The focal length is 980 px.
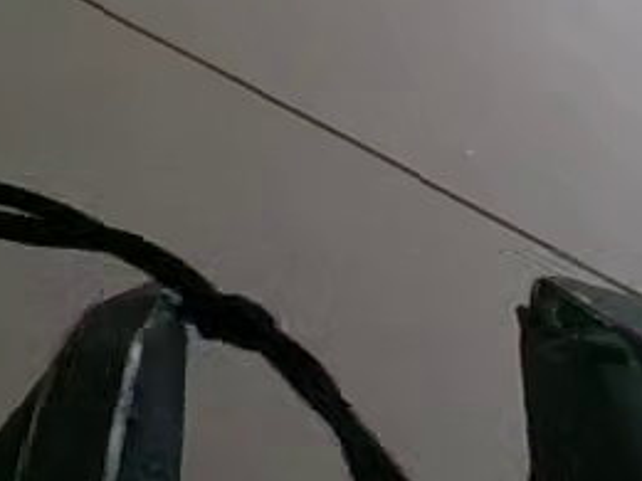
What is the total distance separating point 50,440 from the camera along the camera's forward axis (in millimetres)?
70

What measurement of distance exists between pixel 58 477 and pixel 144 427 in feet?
0.036

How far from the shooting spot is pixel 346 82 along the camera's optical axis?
0.245 meters

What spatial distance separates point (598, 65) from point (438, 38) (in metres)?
0.051

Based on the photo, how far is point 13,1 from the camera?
0.746ft

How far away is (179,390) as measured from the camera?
0.303 ft

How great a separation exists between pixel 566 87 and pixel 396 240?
0.290ft

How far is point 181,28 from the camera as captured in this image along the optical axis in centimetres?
23.9

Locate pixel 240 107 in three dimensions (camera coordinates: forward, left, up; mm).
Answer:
(229, 19, 31)

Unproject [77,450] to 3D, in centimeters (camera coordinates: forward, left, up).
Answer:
(6.9, 1.7, -1.5)

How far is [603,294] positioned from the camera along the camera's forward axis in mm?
91

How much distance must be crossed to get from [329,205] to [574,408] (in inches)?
5.34

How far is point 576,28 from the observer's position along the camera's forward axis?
295mm

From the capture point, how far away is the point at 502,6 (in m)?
0.291

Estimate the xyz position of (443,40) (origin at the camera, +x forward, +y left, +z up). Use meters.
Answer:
(0.270, -0.033, 0.055)

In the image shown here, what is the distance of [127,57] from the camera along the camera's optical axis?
0.747 ft
